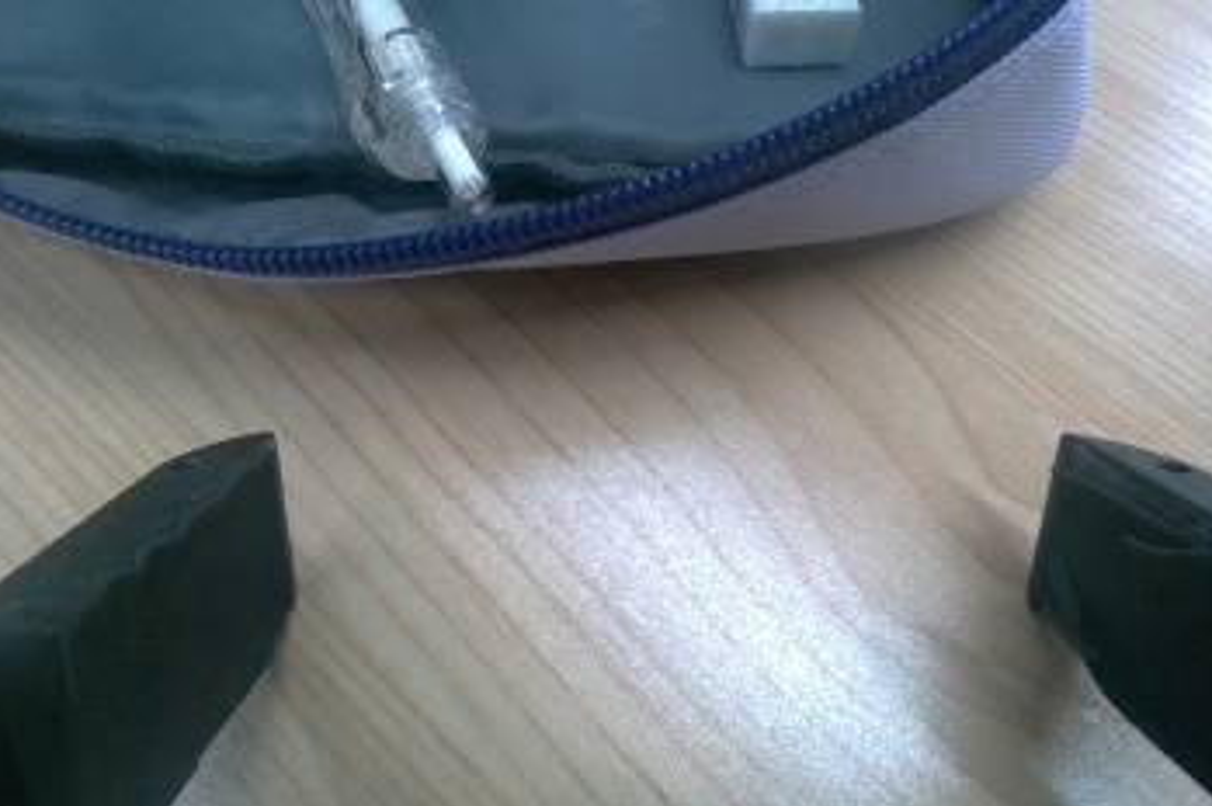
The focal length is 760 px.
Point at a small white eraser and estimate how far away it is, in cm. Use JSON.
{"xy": [800, 43], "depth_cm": 12.4}
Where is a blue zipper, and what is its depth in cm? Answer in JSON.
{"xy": [699, 182], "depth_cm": 8.5}
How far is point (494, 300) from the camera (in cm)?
11.7
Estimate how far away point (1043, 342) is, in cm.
11.3
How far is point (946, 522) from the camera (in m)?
0.100
